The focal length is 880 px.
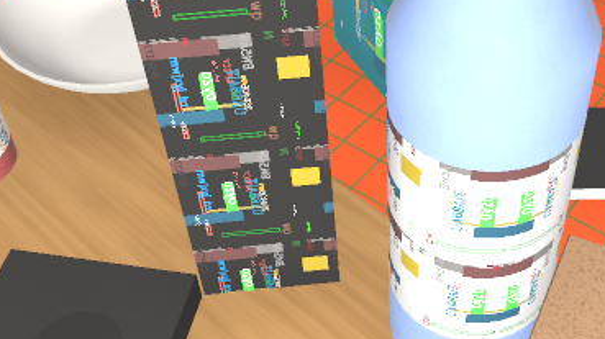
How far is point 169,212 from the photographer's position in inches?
19.86

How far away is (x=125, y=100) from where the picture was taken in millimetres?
572

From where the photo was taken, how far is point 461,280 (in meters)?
0.355

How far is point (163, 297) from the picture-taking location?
0.440 metres

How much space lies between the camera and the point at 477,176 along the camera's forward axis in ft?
1.011

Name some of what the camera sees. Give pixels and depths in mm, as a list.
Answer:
- box (66, 289): 448 mm

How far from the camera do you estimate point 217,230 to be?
425 mm

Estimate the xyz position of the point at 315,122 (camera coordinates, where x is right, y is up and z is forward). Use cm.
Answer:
(0.6, 2.0, 37.6)

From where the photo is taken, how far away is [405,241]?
0.362 m

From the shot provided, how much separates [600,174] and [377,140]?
0.433 feet

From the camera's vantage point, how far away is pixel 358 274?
0.464 m

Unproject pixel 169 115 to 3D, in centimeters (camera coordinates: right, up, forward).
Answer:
(-5.5, 2.3, 36.9)
